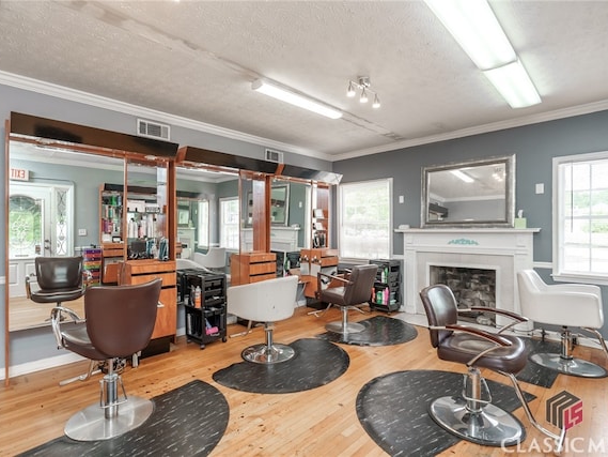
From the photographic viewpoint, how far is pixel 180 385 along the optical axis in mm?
2730

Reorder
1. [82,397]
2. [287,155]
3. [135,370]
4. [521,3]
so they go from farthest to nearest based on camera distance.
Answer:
[287,155] → [135,370] → [82,397] → [521,3]

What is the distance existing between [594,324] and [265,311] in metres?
3.02

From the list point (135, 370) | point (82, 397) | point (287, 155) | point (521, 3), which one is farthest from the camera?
point (287, 155)

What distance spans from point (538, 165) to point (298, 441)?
4.20 m

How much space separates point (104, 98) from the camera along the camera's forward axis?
11.0ft

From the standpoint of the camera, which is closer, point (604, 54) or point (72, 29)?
point (72, 29)

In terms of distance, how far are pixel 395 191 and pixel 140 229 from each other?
12.8ft

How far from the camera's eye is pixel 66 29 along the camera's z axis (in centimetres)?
222

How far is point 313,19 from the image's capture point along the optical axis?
2184mm

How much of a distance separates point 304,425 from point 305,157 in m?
4.43

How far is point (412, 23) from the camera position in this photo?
2253mm

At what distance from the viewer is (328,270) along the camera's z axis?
5320mm

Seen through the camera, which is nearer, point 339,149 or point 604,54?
point 604,54

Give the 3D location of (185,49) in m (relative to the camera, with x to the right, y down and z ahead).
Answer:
(-0.93, -1.39, 2.51)

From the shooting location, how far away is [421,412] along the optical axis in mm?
2418

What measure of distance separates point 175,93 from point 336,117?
71.0 inches

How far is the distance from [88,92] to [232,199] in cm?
196

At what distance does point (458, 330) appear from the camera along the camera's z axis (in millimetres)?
2240

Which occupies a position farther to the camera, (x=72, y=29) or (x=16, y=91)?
(x=16, y=91)

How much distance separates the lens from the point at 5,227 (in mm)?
2749

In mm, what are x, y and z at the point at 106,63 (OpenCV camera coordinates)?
(-1670, -1388, 2684)

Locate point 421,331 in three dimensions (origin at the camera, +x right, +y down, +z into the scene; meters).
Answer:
(1.53, 1.34, 4.33)
